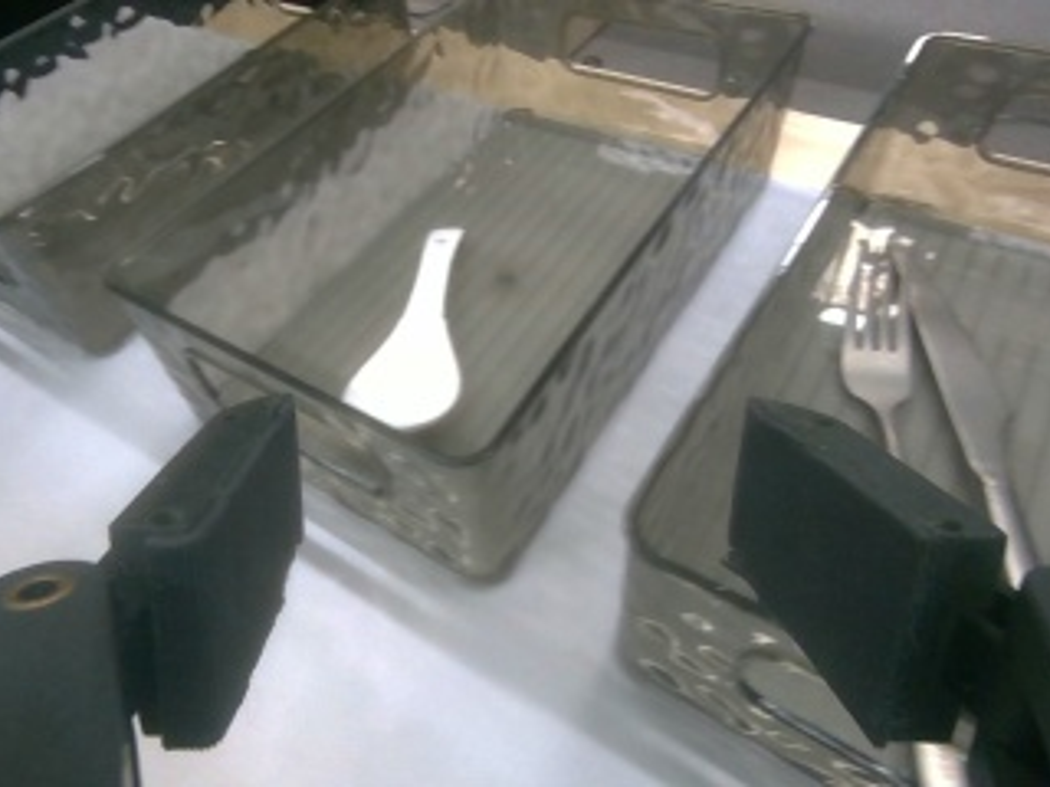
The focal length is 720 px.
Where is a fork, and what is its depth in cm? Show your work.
Location: (874, 355)
Endpoints: (844, 342), (910, 342)
Apparent size = 910 - 844 = 66 px
Real size ≈ 2.4 cm
Depth = focal length * real size / apparent size = 720 * 2.4 / 66 = 26.2 cm
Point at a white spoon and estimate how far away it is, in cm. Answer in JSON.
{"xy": [408, 385], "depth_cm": 26.9}
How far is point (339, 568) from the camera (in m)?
0.245
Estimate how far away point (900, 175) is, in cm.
31.7
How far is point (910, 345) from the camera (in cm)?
27.3
